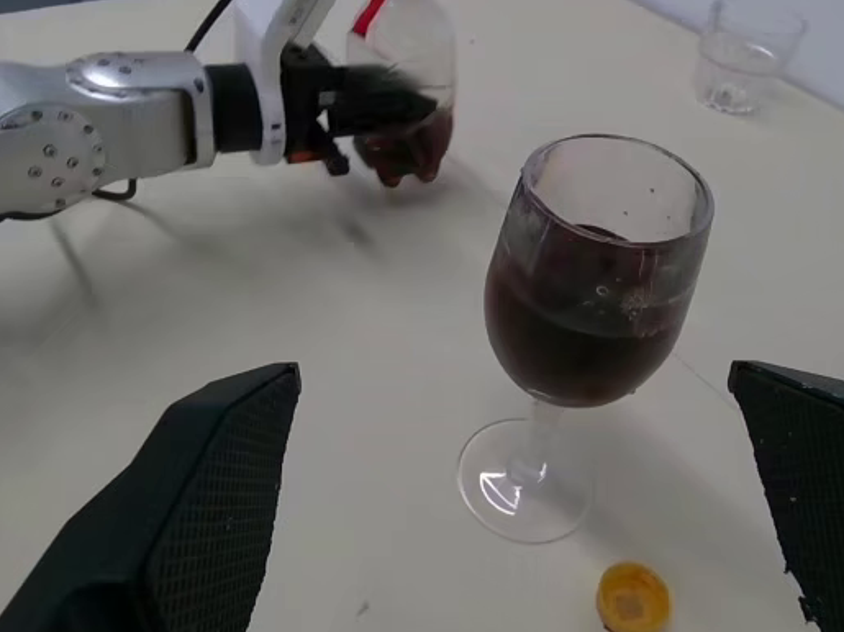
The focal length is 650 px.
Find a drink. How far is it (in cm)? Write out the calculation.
Location: (577, 346)
Edges: (486, 318), (672, 344)
Span in the image = sqrt((672 - 486)^2 + (344 - 318)^2) = 188 px
True span: about 6.1 cm
Distance from the camera = focal length * true span / span in the image = 650 * 6.1 / 188 = 21.1 cm
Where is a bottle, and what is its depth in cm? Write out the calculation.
Location: (402, 33)
Edges: (348, 58), (454, 58)
Span in the image = 454 - 348 = 106 px
True span: about 6.7 cm
Distance from the camera = focal length * true span / span in the image = 650 * 6.7 / 106 = 41.1 cm
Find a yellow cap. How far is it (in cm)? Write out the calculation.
Location: (631, 591)
Edges: (597, 602), (669, 602)
Span in the image = 669 - 597 = 72 px
True span: about 3.0 cm
Distance from the camera = focal length * true span / span in the image = 650 * 3.0 / 72 = 27.1 cm
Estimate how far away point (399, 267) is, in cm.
41.4
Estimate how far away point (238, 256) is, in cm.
40.7
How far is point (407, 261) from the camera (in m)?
0.419
